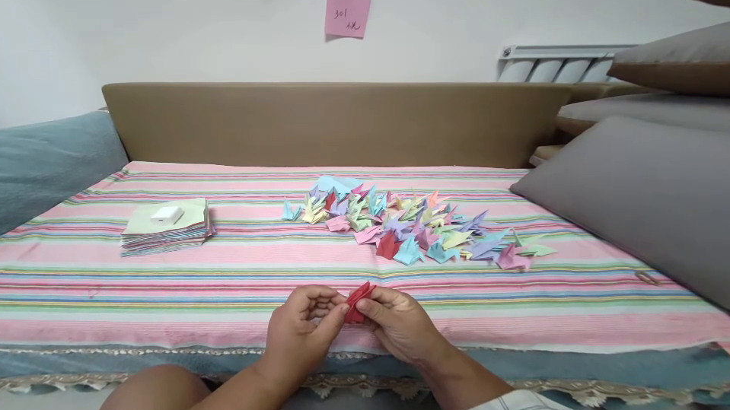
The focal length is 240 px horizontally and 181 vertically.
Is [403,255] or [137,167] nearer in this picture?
[403,255]

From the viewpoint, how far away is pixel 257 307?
341 mm

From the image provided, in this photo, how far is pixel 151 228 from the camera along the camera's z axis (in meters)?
0.370

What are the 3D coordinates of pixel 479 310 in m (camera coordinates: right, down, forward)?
(0.154, 0.199, 0.405)

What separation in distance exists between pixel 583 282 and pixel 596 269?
6.1 centimetres

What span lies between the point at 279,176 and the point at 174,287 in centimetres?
51.8

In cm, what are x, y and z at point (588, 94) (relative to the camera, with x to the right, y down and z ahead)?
(71.0, -48.8, 97.5)

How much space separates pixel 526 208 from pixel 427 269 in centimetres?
40.1

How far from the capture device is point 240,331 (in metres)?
0.322

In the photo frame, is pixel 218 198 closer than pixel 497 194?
Yes

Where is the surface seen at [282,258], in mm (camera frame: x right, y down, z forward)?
(-152, 130, 423)

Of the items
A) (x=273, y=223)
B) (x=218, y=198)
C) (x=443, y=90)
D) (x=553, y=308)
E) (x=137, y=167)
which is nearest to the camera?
(x=553, y=308)

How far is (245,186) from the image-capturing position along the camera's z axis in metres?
0.662

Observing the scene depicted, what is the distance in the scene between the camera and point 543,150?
94.9 centimetres

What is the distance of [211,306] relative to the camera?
325 millimetres

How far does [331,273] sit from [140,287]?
312 millimetres

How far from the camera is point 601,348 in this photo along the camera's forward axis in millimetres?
422

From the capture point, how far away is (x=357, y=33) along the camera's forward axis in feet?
2.650

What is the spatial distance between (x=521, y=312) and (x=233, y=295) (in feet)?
1.387

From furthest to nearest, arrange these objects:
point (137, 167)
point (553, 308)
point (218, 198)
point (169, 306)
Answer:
point (137, 167) → point (218, 198) → point (553, 308) → point (169, 306)

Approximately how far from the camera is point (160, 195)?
0.565 meters

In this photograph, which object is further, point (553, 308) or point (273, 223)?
point (273, 223)

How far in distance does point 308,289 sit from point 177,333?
253 millimetres
